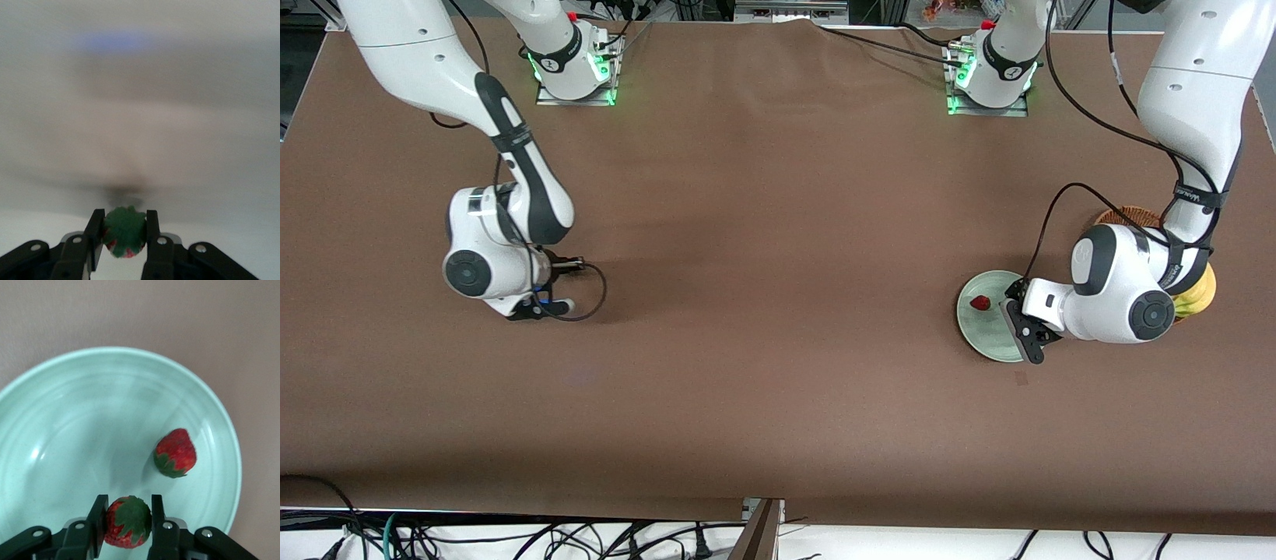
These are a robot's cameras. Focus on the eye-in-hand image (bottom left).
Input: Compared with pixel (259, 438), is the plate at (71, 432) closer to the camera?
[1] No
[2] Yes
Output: [2] Yes
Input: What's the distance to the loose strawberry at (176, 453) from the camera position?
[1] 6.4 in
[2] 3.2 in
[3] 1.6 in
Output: [1] 6.4 in
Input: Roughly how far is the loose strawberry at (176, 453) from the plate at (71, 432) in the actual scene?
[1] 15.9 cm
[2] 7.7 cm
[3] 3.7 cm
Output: [2] 7.7 cm
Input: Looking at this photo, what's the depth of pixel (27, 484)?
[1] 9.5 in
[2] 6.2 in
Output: [2] 6.2 in
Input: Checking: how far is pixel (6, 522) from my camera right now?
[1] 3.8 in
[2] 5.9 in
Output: [2] 5.9 in
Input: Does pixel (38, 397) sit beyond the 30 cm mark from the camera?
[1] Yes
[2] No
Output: [2] No
